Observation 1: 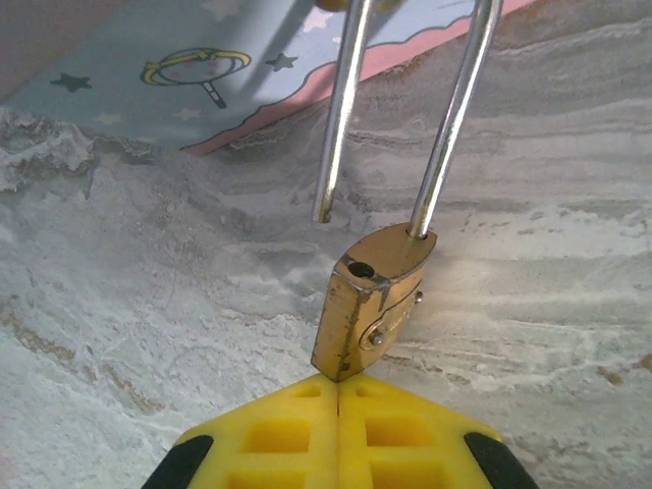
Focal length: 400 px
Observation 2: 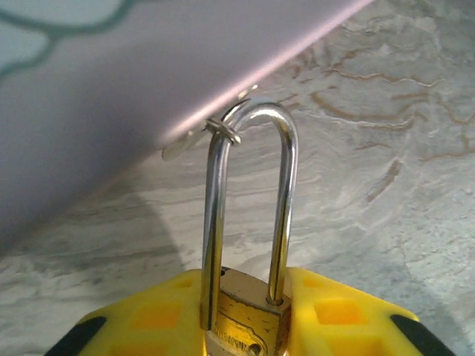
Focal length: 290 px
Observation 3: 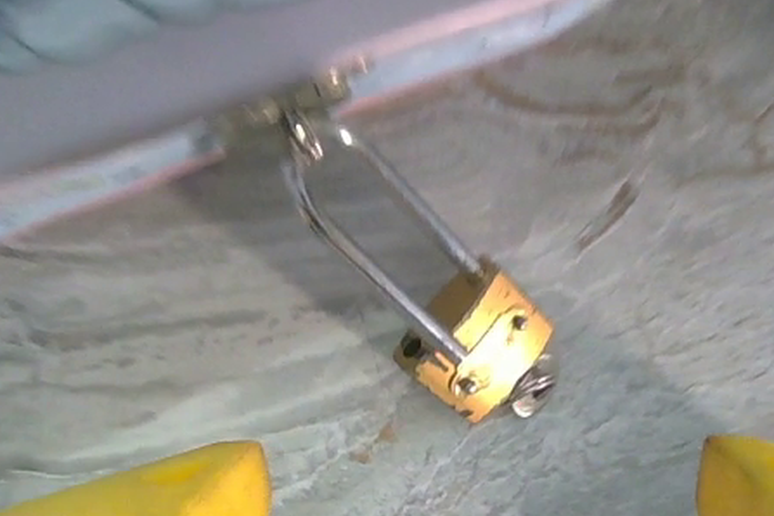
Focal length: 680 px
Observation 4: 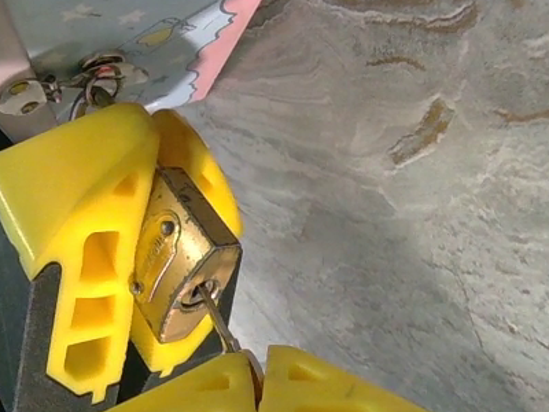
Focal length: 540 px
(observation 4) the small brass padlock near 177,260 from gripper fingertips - 1 in
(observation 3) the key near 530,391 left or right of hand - Right
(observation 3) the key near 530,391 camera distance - 6 in
